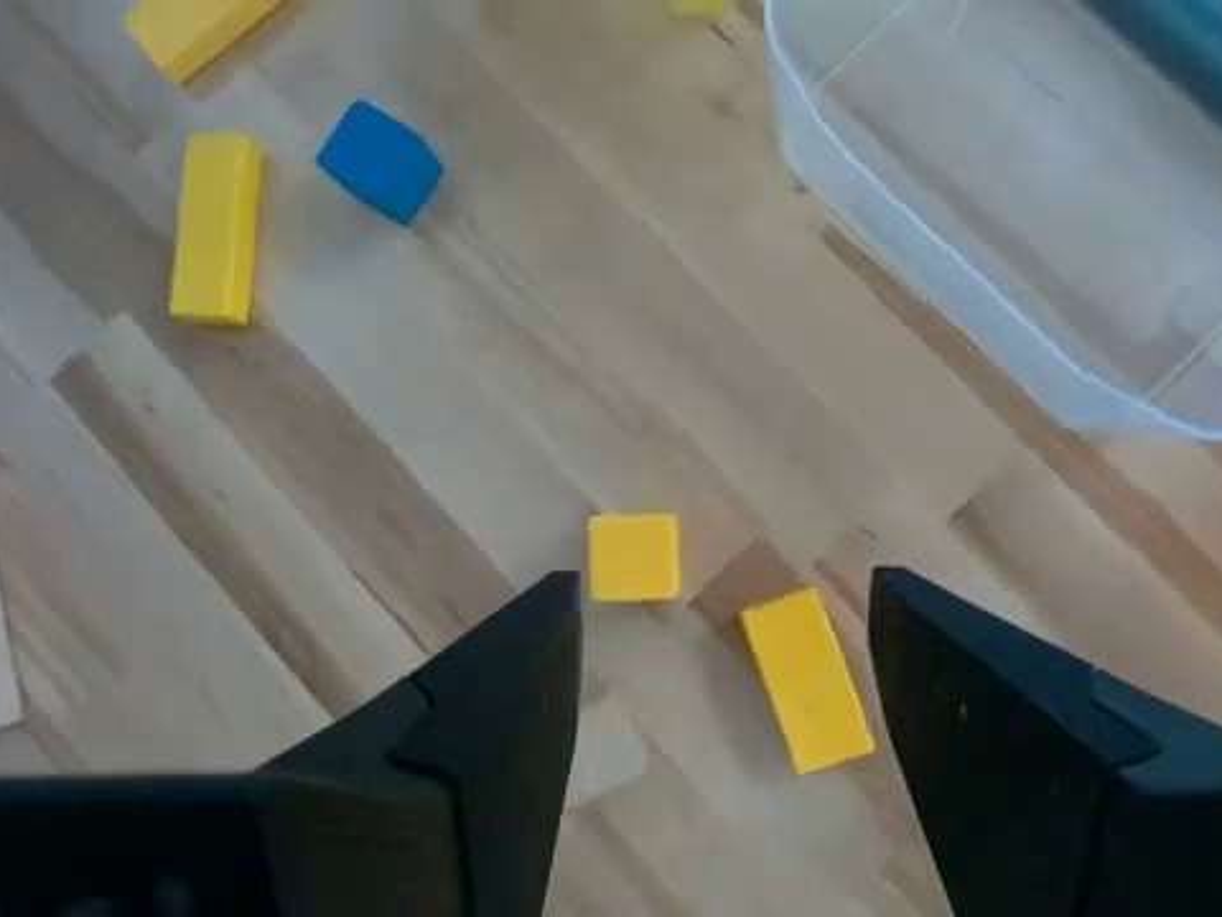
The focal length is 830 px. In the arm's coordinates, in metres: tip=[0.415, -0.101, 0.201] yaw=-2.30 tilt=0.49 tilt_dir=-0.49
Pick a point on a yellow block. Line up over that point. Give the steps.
Yellow block: at (785, 625)
Spot straight below the gripper: (755, 573)
Offset right in the picture ≈ 0.010 m
Offset up in the picture ≈ -0.018 m
Picture right, in the arm's axes = (cos(yaw), sin(yaw)) = (cos(-2.30), sin(-2.30)) = (-0.666, -0.746)
Picture up, in the arm's axes = (-sin(yaw), cos(yaw)) = (0.746, -0.666)
Move = offset right × picture right + offset up × picture up = 0.010 × (-0.666, -0.746) + (-0.018) × (0.746, -0.666) = (-0.020, 0.005) m
Target = tip + move = (0.415, -0.101) + (-0.020, 0.005) = (0.395, -0.096) m
Length of the move = √((-0.020)² + 0.005²) = 0.021 m
Already lined up (within 0.02 m)? 0.021 ≥ 0.02, so no
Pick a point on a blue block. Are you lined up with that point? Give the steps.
Blue block: at (378, 156)
Spot straight below the gripper: (755, 573)
Offset right in the picture ≈ -0.139 m
Offset up in the picture ≈ 0.156 m
Picture right, in the arm's axes = (cos(yaw), sin(yaw)) = (cos(-2.30), sin(-2.30)) = (-0.666, -0.746)
Picture up, in the arm's axes = (-sin(yaw), cos(yaw)) = (0.746, -0.666)
Move = offset right × picture right + offset up × picture up = -0.139 × (-0.666, -0.746) + 0.156 × (0.746, -0.666) = (0.209, 0.000) m
Target = tip + move = (0.415, -0.101) + (0.209, 0.000) = (0.624, -0.101) m
Length of the move = √(0.209² + 0.000²) = 0.209 m
Lined up (within 0.02 m)? 0.209 ≥ 0.02, so no
